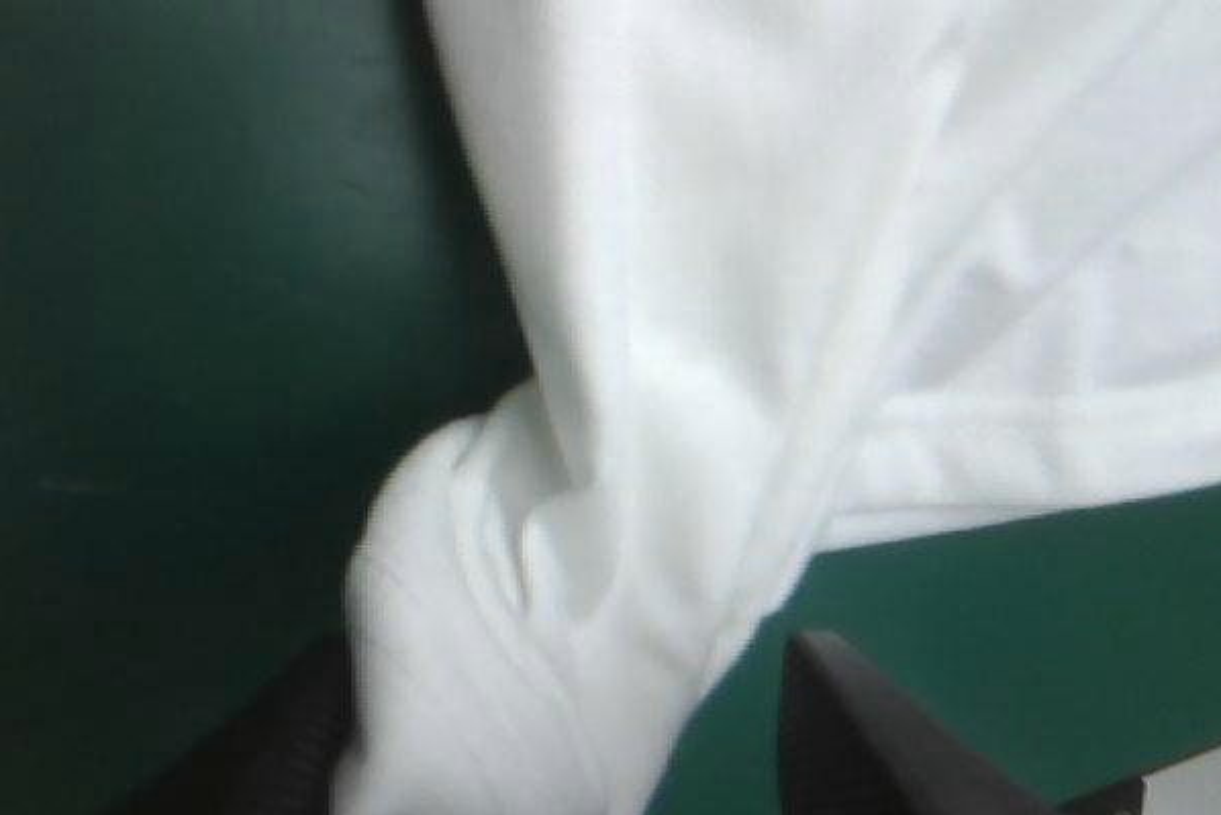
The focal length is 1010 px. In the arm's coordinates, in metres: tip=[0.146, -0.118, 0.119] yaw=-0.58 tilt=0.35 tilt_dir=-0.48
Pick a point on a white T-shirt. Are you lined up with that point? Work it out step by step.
White T-shirt: pixel (866, 270)
Where the gripper would land: (499, 574)
Error right in the picture ≈ 0.048 m
Error up in the picture ≈ 0.045 m
Picture right, in the arm's axes = (cos(yaw), sin(yaw)) = (cos(-0.58), sin(-0.58)) = (0.836, -0.548)
Picture up, in the arm's axes = (-sin(yaw), cos(yaw)) = (0.548, 0.836)
Move = error right × picture right + error up × picture up = 0.048 × (0.836, -0.548) + 0.045 × (0.548, 0.836) = (0.065, 0.011) m
Goal = tip + move = (0.146, -0.118) + (0.065, 0.011) = (0.211, -0.107) m
Distance to move = √(0.065² + 0.011²) = 0.066 m
Lined up (within 0.02 m)? 0.066 ≥ 0.02, so no
